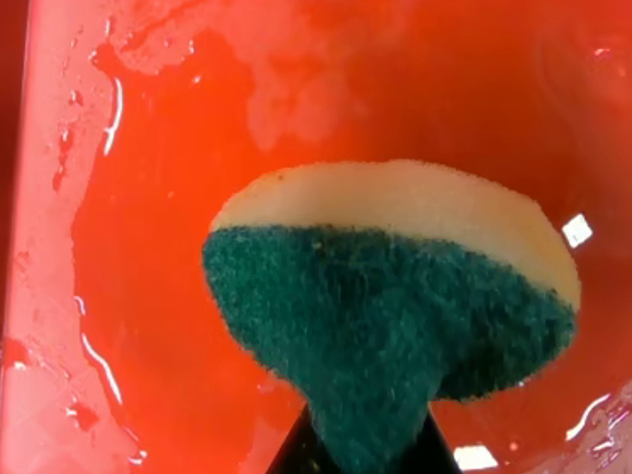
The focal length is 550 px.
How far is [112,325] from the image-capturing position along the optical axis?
14.5 cm

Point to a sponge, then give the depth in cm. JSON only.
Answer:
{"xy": [393, 295], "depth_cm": 6.8}

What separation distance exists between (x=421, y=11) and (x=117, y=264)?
10.0cm

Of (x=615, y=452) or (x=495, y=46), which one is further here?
(x=615, y=452)

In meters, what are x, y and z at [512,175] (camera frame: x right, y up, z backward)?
(0.057, 0.018, -0.153)

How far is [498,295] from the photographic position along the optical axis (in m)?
0.068

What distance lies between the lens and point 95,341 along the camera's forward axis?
0.145 m

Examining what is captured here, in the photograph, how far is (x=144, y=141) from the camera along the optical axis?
0.136 meters

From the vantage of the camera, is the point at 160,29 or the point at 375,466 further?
the point at 160,29

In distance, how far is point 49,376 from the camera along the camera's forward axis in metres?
0.146

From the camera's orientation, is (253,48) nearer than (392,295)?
No

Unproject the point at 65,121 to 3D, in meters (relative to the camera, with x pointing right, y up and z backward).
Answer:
(-0.057, 0.027, -0.132)

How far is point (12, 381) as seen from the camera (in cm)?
14.5

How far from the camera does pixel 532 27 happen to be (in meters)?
0.144

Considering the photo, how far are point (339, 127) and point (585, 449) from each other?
13.8 cm

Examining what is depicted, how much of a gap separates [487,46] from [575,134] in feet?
0.124

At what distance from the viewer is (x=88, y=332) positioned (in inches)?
5.69

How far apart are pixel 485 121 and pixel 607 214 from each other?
5.1cm
